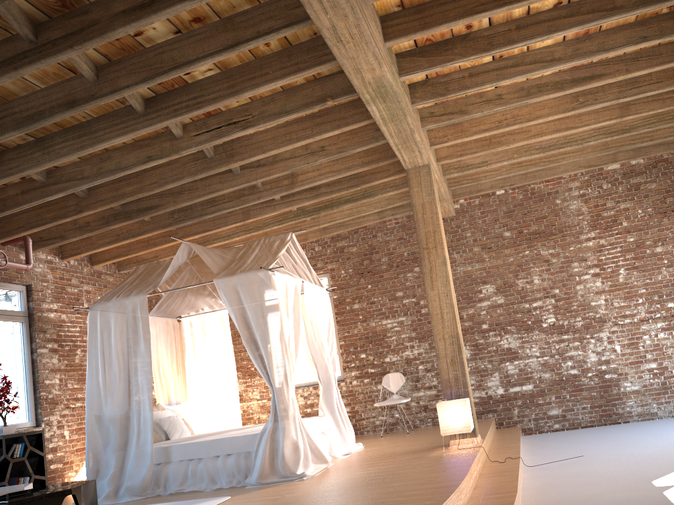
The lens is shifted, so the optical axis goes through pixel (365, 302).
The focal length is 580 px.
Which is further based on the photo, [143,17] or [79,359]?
[79,359]

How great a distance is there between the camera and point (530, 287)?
28.4ft

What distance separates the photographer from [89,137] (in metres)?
5.17

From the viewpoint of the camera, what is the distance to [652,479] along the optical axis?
4710 millimetres

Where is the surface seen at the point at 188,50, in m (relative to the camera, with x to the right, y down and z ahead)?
(-1.32, -1.86, 4.28)

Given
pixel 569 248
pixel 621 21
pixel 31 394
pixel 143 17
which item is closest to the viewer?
pixel 143 17

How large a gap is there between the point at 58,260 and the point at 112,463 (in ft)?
10.8

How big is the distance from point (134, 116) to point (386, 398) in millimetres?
5596

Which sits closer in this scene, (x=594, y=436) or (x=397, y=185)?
(x=594, y=436)

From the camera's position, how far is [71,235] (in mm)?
7262

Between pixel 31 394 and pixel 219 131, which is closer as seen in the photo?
pixel 219 131

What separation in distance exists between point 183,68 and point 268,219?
426cm

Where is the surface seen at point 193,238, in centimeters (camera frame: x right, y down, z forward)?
(-245, -91, 822)

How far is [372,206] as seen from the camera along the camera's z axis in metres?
8.75

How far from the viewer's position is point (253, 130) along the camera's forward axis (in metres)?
5.46

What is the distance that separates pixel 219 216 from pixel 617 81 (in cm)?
522

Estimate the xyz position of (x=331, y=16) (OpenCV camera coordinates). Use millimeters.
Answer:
(-226, -1806, 3663)

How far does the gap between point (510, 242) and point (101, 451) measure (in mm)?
6172

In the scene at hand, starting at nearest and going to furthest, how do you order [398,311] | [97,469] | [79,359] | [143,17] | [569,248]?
[143,17], [97,469], [79,359], [569,248], [398,311]

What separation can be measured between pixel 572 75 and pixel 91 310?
5656 mm

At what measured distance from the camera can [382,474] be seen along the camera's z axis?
5.13 metres

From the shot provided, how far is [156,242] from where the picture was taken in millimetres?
8300

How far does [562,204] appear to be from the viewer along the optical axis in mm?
8652
